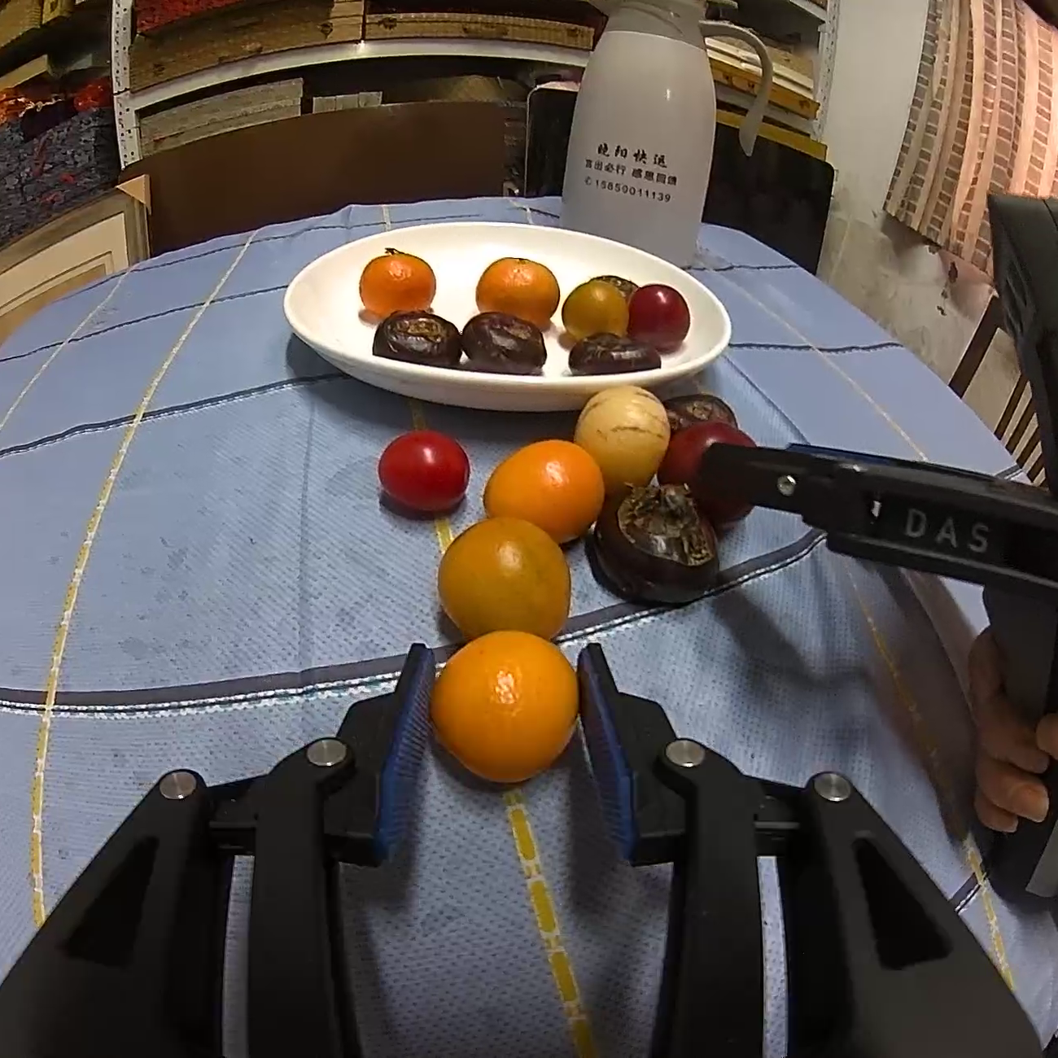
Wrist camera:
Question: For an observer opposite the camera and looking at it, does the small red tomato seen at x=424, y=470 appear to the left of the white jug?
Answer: no

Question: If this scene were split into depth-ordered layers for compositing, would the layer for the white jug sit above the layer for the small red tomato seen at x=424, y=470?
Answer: no

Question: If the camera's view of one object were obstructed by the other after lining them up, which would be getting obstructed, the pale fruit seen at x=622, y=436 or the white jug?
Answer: the white jug

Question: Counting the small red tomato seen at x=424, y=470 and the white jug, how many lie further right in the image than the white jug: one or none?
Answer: none

